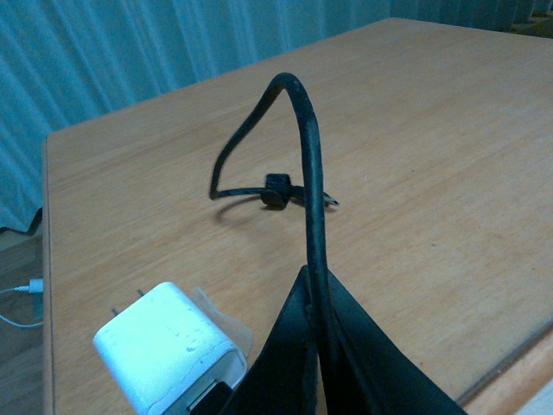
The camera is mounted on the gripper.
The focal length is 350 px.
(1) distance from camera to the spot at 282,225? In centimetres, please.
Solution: 20.4 centimetres
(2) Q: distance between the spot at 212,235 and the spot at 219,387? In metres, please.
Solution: 0.104 metres
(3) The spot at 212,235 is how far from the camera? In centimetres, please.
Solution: 20.8 centimetres
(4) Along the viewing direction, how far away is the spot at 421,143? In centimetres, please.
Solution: 24.4 centimetres
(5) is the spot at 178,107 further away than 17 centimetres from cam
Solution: Yes
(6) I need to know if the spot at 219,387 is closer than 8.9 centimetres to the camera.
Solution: No
